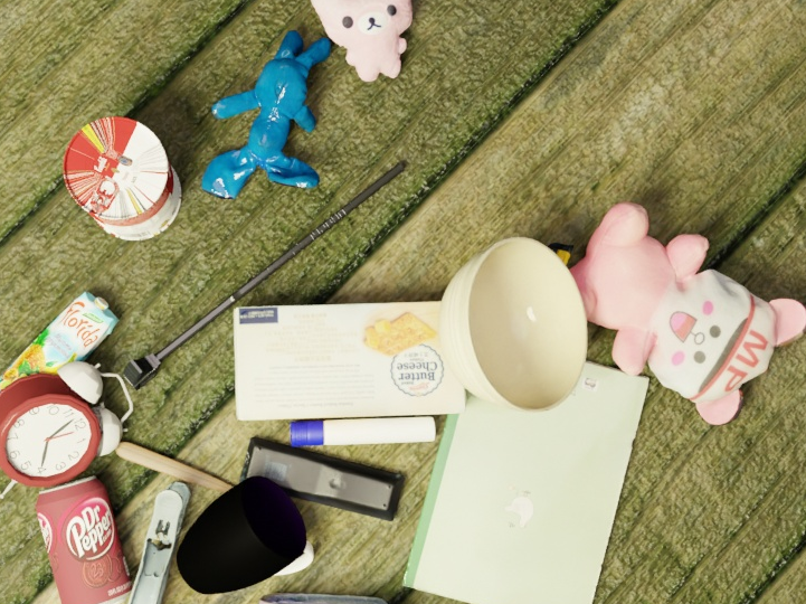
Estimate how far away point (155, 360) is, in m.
0.93
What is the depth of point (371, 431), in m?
0.95
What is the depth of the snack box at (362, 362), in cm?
94.1
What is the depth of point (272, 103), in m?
0.91
